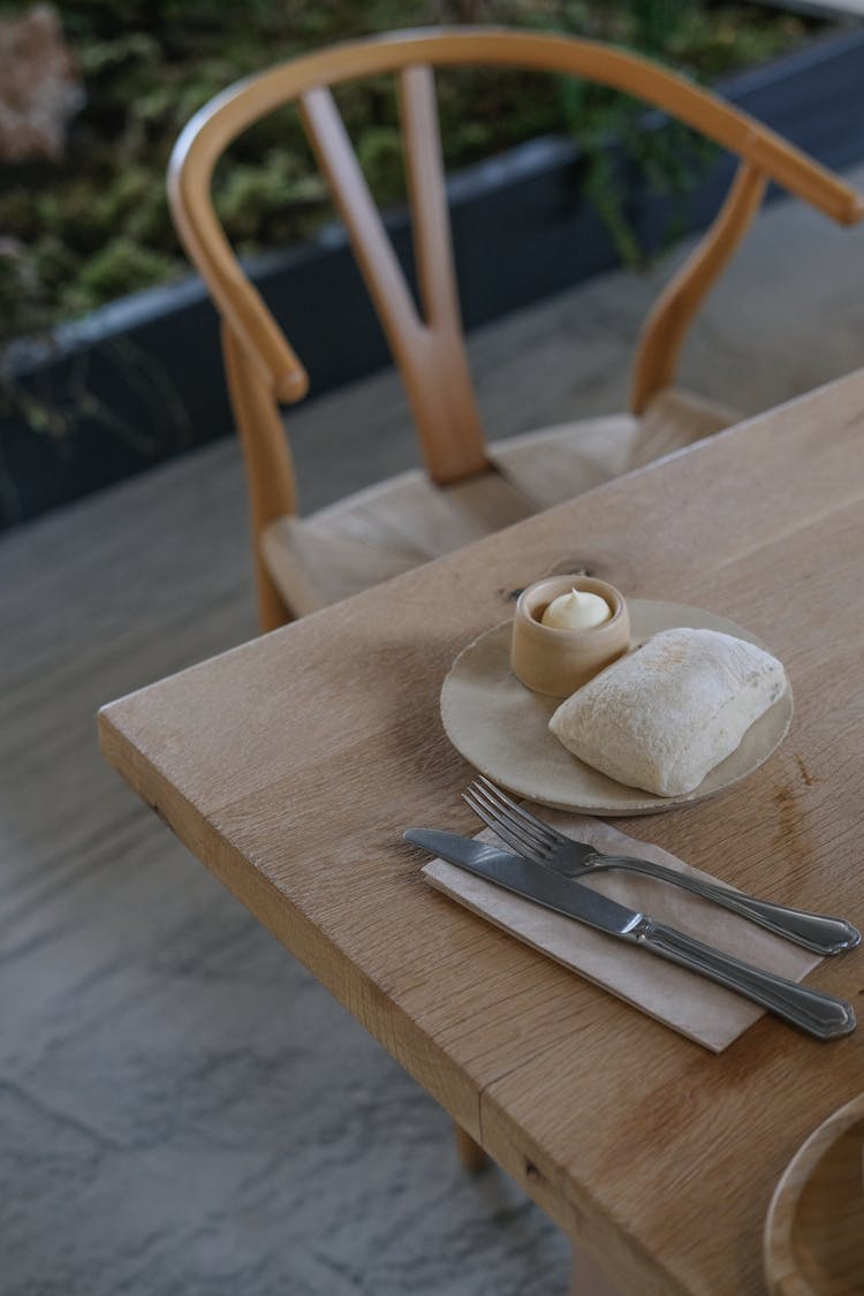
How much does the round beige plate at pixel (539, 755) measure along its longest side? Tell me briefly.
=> It comes to about 16.9 cm.
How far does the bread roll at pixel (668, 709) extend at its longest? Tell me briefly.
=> I'd say 10.9 cm.
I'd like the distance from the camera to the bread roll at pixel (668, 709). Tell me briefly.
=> Roughly 105.9 cm from the viewpoint.
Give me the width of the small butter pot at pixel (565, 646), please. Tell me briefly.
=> Approximately 5.4 cm.
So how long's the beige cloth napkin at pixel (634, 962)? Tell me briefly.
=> Maybe 17.3 cm.
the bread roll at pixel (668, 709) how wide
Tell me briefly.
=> About 7.3 cm.
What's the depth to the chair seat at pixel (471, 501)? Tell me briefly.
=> That's 174.5 cm.
